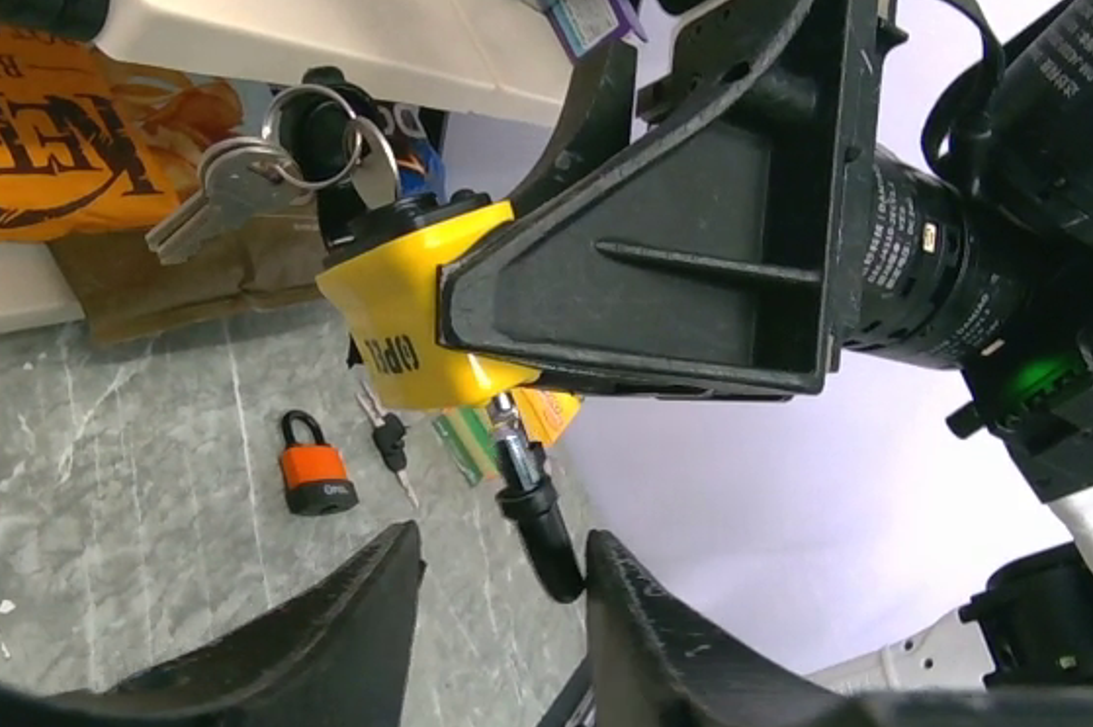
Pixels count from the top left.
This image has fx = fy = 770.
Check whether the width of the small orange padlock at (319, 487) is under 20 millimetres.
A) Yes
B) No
B
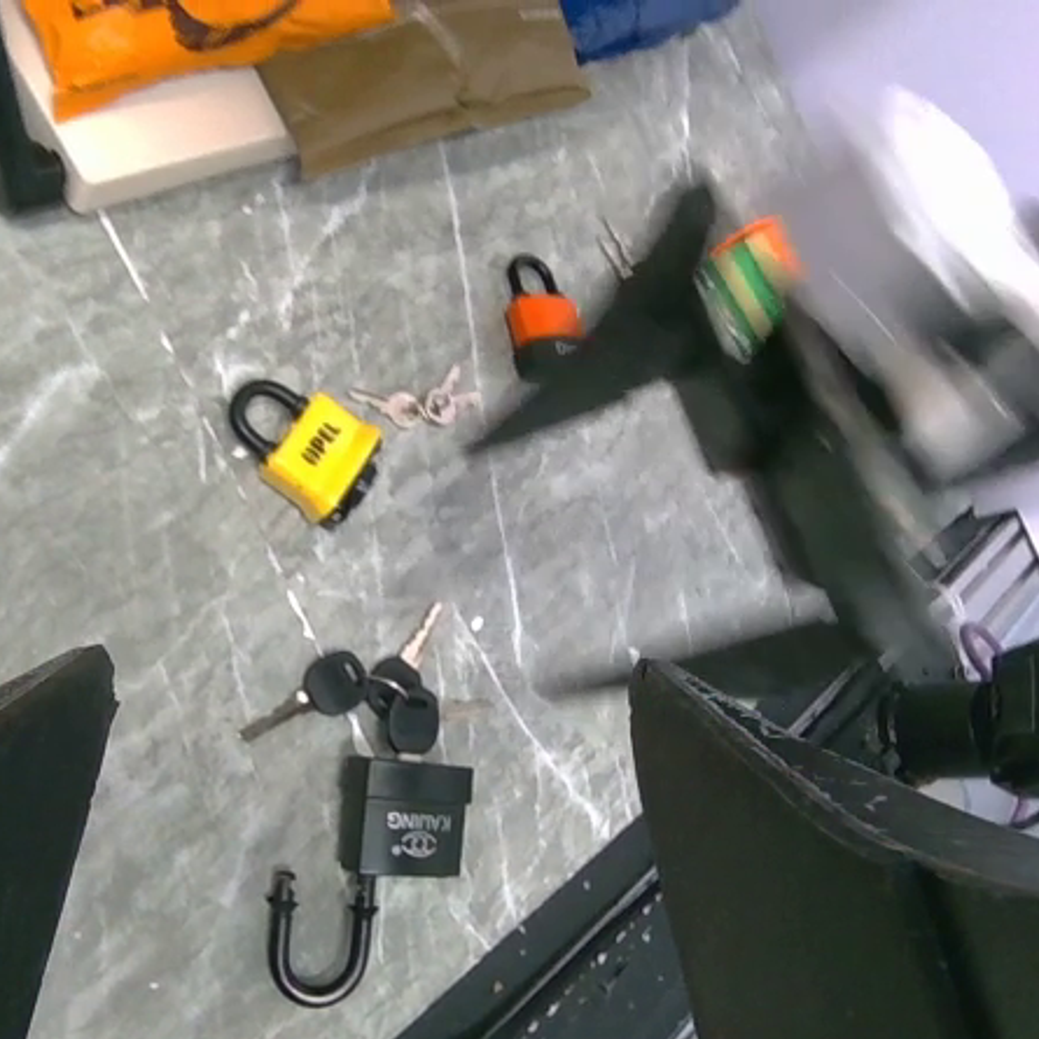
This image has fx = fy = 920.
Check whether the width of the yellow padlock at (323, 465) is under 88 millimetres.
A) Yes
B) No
A
